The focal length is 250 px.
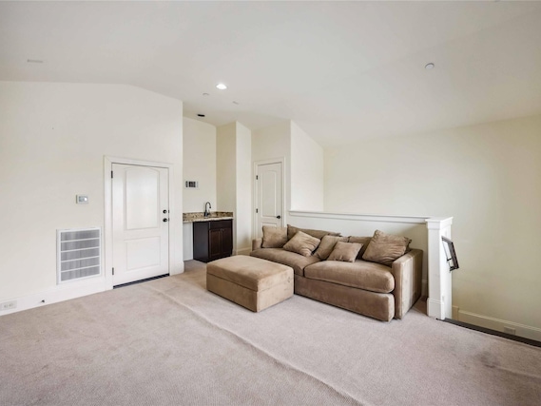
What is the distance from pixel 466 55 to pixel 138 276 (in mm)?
5223

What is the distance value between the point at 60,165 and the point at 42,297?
165cm

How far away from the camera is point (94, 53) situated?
2.86 m

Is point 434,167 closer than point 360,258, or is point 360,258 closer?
point 360,258

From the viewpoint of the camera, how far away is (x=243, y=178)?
5593 millimetres

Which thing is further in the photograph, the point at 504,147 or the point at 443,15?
the point at 504,147

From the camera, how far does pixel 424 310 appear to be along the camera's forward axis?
289 cm

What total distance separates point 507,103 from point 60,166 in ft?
19.5

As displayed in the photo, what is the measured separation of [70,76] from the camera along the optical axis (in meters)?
3.30

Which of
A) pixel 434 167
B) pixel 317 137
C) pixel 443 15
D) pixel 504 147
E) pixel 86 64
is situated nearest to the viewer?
pixel 443 15

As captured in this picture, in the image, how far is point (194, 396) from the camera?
1719 mm

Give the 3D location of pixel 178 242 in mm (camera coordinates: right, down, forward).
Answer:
(-1628, 712, 4602)

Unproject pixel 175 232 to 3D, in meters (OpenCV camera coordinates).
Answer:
(-1.67, 0.52, 4.58)

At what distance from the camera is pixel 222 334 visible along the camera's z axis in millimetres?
2486

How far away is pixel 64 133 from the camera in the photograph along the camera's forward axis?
3.46m

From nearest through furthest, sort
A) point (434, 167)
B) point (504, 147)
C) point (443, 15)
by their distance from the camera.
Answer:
1. point (443, 15)
2. point (504, 147)
3. point (434, 167)

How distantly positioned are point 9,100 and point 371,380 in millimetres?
4740

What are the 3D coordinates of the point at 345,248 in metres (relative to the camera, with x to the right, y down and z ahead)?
(1.02, 0.61, 3.34)

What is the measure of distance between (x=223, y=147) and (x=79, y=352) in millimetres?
4331

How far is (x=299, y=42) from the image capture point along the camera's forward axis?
8.88ft

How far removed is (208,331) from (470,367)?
88.9 inches

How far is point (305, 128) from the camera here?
5089mm

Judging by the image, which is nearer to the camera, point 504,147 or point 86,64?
point 86,64
